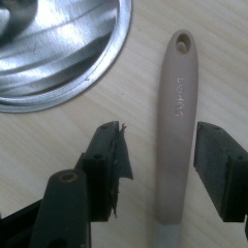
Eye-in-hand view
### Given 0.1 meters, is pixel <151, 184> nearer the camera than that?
no

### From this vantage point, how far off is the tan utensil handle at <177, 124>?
approximately 0.132 meters

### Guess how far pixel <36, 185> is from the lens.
approximately 0.146 meters

